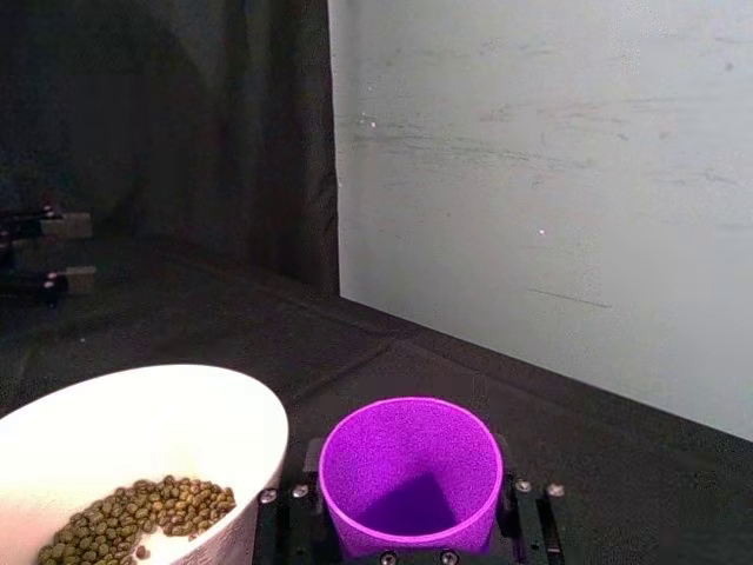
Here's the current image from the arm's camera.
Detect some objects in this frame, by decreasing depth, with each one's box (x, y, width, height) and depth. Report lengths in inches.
1. black curtain: [0, 0, 339, 292]; 31.9 in
2. white bowl: [0, 365, 288, 200]; 8.6 in

